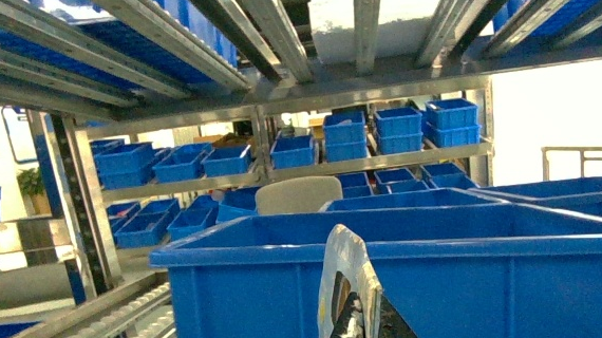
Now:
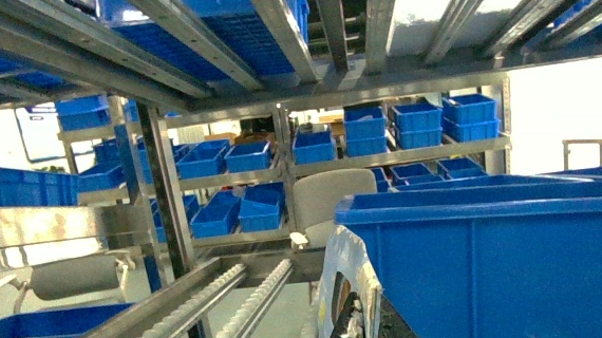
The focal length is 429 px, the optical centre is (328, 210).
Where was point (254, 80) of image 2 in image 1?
[175, 89]
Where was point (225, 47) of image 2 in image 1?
[122, 57]
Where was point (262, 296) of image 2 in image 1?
hidden
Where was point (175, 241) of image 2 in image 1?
[98, 256]
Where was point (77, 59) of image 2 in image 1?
out of view
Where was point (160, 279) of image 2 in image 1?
[83, 294]
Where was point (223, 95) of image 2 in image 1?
[151, 104]
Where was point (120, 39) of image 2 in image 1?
out of view
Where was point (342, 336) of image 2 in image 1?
on the gripper
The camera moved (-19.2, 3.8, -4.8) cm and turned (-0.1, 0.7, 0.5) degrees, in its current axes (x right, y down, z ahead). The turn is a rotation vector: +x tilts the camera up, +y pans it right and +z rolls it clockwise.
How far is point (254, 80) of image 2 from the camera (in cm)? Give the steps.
Match in image 1: (175, 89)
Lens distortion: small
Without the rotation = (175, 89) rotated by (0.1, -0.7, -0.5) degrees = (168, 89)
Disparity in x = 168 - 254 = -86 px
Pixels from centre = 168 - 328 = -160 px
Depth = (focal length * move right - pixels from centre * move ahead) / disparity = (429 * (-19.2) - (-160) * (-4.8)) / (-86) = (-8236.8 - 768) / (-86) = -9004.8 / (-86) = 104.7 cm
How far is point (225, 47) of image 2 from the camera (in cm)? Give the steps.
Match in image 1: (122, 57)
Lens distortion: small
Without the rotation = (122, 57) rotated by (0.1, -0.7, -0.5) degrees = (114, 57)
Disparity in x = 114 - 225 = -111 px
Pixels from centre = 114 - 328 = -214 px
Depth = (focal length * move right - pixels from centre * move ahead) / disparity = (429 * (-19.2) - (-214) * (-4.8)) / (-111) = (-8236.8 - 1027.2) / (-111) = -9264 / (-111) = 83.5 cm
